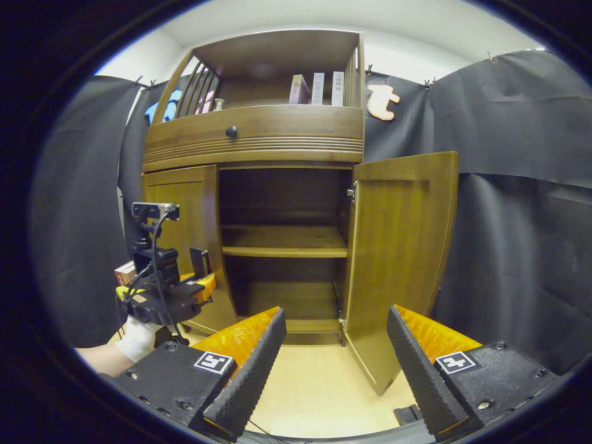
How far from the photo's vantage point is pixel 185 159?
43.2 cm

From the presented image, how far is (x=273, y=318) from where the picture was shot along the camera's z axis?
13.2cm

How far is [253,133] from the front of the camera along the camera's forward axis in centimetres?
42.1

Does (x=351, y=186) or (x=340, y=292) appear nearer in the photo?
(x=351, y=186)

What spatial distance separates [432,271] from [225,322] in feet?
1.832

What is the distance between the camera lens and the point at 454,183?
0.139 meters

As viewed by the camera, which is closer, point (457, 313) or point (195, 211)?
point (195, 211)

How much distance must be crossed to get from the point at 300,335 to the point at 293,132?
2.221 ft

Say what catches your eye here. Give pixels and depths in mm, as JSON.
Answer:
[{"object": "wooden shoe cabinet", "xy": [256, 132], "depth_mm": 420}, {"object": "bare shelf", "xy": [285, 242], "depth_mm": 563}]

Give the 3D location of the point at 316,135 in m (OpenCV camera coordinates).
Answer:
(0.037, -0.214, 0.414)

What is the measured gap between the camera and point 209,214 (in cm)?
44.6

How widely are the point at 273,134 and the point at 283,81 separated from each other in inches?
24.17

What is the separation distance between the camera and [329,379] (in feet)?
1.342

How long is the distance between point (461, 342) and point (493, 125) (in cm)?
94.4

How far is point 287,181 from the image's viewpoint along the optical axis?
2.678 ft

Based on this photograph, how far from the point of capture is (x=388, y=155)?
0.966 meters

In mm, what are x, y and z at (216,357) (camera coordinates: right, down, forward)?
(-42, 70, 72)

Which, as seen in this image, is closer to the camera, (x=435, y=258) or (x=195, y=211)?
(x=435, y=258)
